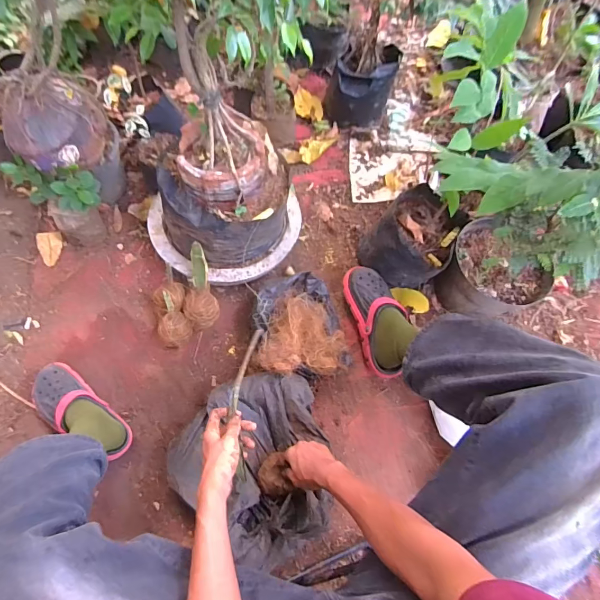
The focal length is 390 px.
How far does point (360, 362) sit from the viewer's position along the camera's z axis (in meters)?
0.894

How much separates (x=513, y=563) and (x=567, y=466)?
0.394 ft

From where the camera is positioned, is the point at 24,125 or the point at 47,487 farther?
the point at 24,125

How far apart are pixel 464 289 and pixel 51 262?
0.995m

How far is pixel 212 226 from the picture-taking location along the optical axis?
30.79 inches

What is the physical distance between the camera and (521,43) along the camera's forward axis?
1255 millimetres

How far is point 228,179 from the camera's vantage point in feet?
2.470

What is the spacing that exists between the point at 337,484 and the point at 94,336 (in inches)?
25.35

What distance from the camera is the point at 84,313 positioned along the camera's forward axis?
90.6 cm

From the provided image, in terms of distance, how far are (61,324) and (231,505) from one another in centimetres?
59.5

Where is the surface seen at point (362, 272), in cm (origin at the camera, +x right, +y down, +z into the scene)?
(14.0, -6.3, 92.7)

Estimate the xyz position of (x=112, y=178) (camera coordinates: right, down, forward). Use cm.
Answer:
(-48.3, -31.0, 97.2)

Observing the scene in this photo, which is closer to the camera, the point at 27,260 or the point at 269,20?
the point at 269,20

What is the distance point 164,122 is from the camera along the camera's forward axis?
103.1 centimetres

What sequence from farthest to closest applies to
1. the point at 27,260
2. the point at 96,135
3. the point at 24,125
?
the point at 27,260
the point at 96,135
the point at 24,125

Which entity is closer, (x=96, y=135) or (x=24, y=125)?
(x=24, y=125)

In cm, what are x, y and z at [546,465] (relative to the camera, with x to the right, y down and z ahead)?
(26.6, 18.2, 45.3)

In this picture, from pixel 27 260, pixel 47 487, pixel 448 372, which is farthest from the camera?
pixel 27 260

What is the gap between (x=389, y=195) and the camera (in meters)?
1.122

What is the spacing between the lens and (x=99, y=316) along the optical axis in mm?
906

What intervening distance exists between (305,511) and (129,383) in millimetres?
462

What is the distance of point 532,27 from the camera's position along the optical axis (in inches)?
47.99

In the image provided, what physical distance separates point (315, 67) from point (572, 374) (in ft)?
3.997
